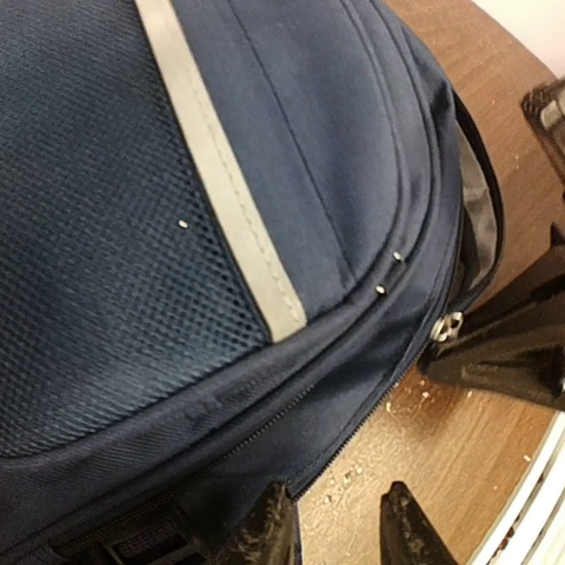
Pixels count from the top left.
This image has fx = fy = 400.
Input: to get to the bag located at [221, 208], which way does the gripper go and how far on each axis
(Unit: cm) Roughly is fine. Write numbers in words.
Output: Left three centimetres; up seven centimetres; forward two centimetres
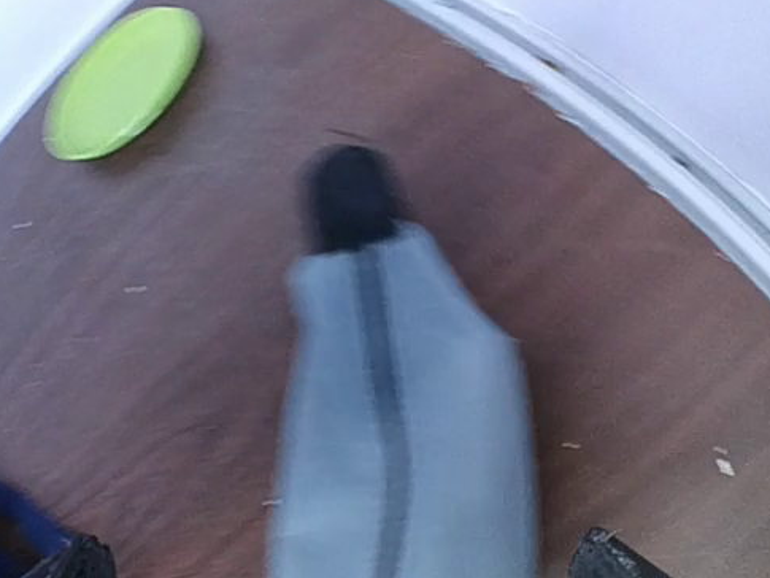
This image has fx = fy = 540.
Input: to get to the round lime-green plate located at [130, 73], which way does the gripper go and how far on each axis
(Unit: cm) Roughly is fine. Write numbers in words.
Output: Left seventeen centimetres; up nine centimetres; forward thirty-seven centimetres
